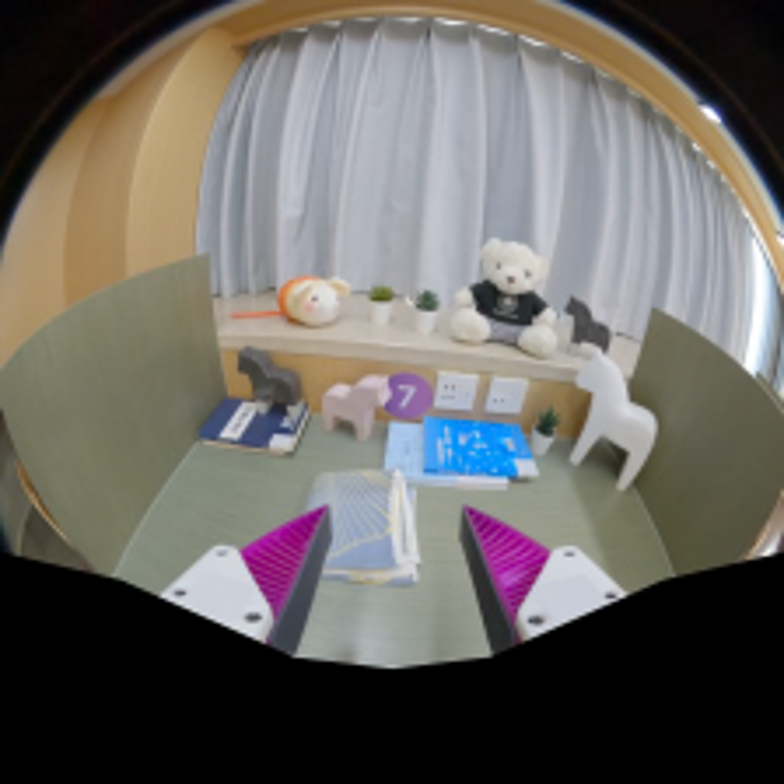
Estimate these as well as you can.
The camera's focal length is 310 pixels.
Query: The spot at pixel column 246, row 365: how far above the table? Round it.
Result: 16 cm
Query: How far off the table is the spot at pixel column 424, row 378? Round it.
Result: 13 cm
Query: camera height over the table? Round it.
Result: 43 cm
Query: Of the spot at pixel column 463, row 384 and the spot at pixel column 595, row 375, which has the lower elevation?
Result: the spot at pixel column 463, row 384
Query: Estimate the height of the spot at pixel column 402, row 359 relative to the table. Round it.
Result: 16 cm
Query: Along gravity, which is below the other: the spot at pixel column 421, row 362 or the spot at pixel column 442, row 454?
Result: the spot at pixel column 442, row 454
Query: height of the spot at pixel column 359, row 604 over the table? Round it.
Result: 0 cm
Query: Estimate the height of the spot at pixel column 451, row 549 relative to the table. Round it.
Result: 0 cm
